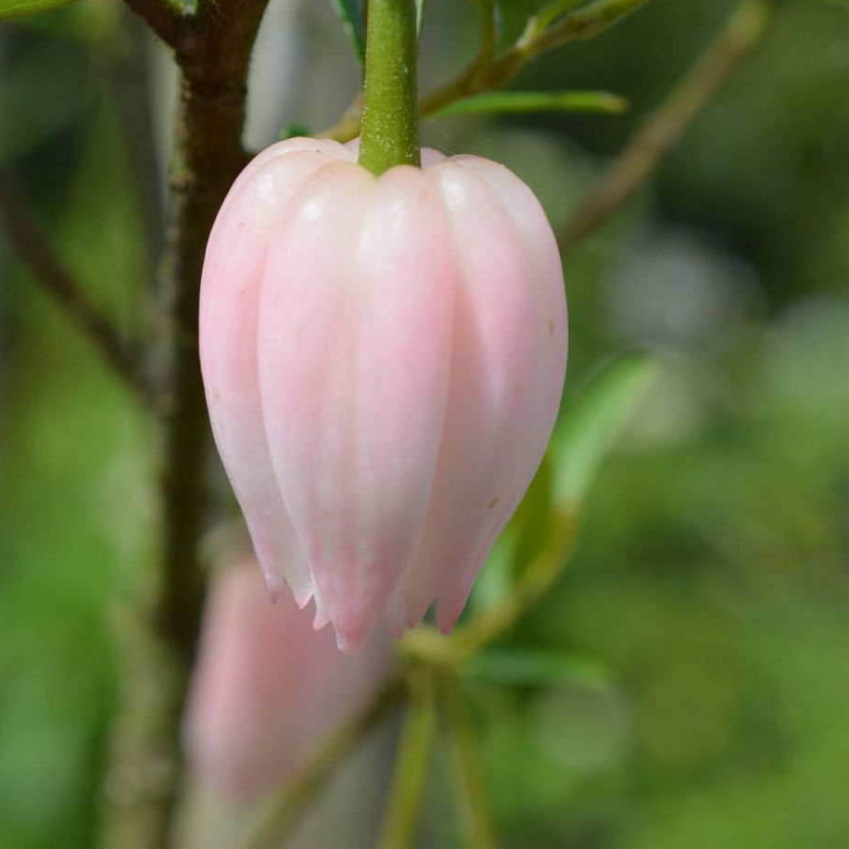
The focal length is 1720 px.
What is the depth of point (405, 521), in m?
0.083
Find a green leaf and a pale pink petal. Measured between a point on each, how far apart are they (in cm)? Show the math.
Green leaf: at (536, 103), depth ≈ 11.0 cm
Pale pink petal: at (358, 379), depth ≈ 8.1 cm
Difference in the image plane ≈ 2.1 cm
Depth difference = 11.0 - 8.1 = 2.9 cm
Total distance = √(difference in the image plane² + depth difference²) = √(2.1² + 2.9²) = 3.6 cm
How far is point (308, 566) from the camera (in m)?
0.087
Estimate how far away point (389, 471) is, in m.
0.082
